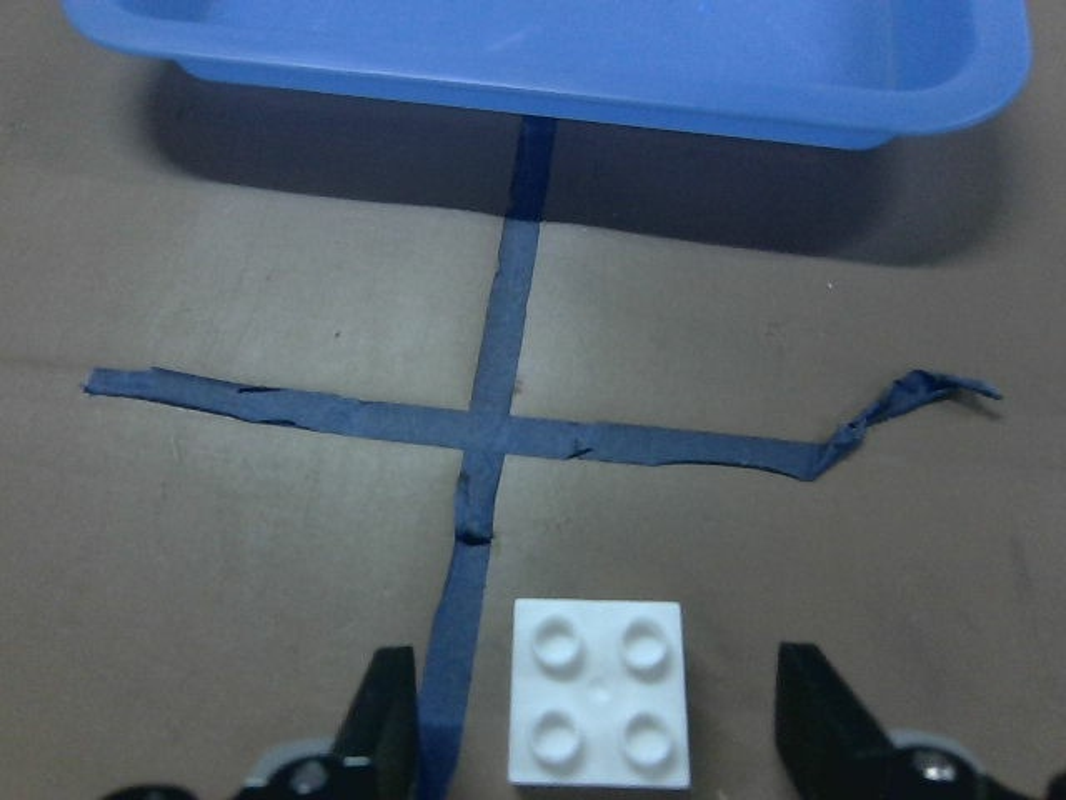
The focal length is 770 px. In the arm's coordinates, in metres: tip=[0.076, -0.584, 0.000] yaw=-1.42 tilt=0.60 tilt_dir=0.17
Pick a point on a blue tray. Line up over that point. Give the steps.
Blue tray: pixel (886, 62)
Where the gripper would land: (595, 684)
Offset right in the picture ≈ 0.097 m
Offset up in the picture ≈ 0.175 m
Picture right, in the arm's axes = (cos(yaw), sin(yaw)) = (cos(-1.42), sin(-1.42)) = (0.150, -0.989)
Picture up, in the arm's axes = (-sin(yaw), cos(yaw)) = (0.989, 0.150)
Move = offset right × picture right + offset up × picture up = 0.097 × (0.150, -0.989) + 0.175 × (0.989, 0.150) = (0.188, -0.070) m
Goal = tip + move = (0.076, -0.584) + (0.188, -0.070) = (0.264, -0.654) m
Distance to move = √(0.188² + (-0.070)²) = 0.201 m
Lined up before moving (within 0.02 m)? 0.201 ≥ 0.02, so no
